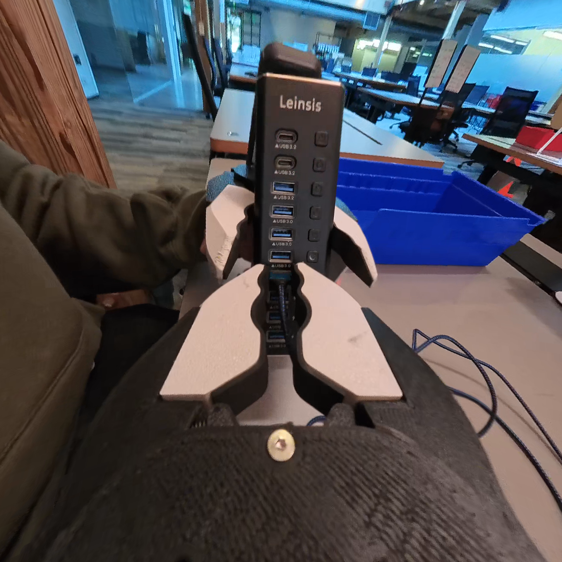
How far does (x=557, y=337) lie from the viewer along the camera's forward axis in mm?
324

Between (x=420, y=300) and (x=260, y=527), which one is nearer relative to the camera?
(x=260, y=527)

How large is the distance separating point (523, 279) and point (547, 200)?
6.509 ft

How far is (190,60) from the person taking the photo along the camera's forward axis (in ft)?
15.685

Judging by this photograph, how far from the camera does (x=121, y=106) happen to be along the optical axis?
156.82 inches

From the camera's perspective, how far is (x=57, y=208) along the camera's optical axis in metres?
0.252

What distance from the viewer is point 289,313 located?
0.143m

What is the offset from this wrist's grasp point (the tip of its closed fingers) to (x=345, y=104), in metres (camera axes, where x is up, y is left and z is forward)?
(3.344, -1.221, 4.337)

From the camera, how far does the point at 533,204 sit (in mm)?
1737

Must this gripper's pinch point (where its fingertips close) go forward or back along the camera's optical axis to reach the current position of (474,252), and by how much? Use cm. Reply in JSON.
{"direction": "forward", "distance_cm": 25.2}

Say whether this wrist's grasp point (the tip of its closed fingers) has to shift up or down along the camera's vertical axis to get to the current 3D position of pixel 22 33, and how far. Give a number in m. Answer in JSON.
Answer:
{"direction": "up", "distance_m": 0.459}

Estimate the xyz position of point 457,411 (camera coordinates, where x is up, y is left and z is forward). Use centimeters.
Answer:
(-3.3, -4.5, 6.0)

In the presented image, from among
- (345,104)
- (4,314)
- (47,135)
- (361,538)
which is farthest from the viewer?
(345,104)

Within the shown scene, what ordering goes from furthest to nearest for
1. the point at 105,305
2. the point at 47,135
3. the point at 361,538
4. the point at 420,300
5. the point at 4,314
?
1. the point at 105,305
2. the point at 47,135
3. the point at 420,300
4. the point at 4,314
5. the point at 361,538

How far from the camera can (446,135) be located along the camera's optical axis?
14.572ft

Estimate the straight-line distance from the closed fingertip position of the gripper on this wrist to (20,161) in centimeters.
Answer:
33.9

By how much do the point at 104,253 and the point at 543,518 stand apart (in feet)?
1.511

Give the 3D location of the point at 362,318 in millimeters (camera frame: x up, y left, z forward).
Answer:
(-14, -31, 90)

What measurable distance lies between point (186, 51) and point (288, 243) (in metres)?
6.679

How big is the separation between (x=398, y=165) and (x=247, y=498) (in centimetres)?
57.2

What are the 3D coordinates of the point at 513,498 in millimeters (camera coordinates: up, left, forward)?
(-172, -183, 186)

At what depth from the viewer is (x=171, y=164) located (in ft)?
8.101

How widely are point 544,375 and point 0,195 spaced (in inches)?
24.60

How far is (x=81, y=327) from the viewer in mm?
203

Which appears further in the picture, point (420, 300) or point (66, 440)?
point (420, 300)

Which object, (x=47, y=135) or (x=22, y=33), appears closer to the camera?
(x=22, y=33)

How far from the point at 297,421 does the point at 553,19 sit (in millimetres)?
7843
